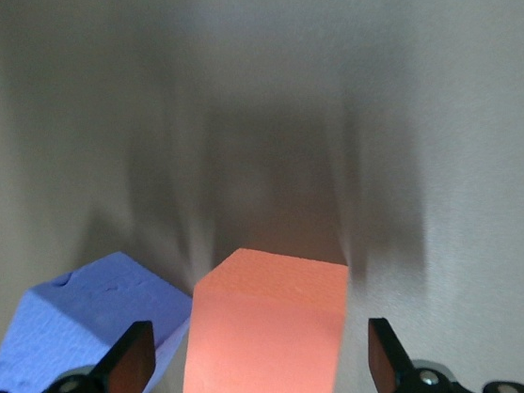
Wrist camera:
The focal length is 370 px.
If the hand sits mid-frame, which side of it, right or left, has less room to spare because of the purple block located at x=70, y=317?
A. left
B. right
A.
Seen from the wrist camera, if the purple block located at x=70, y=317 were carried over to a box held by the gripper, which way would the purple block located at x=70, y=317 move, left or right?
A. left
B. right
B.
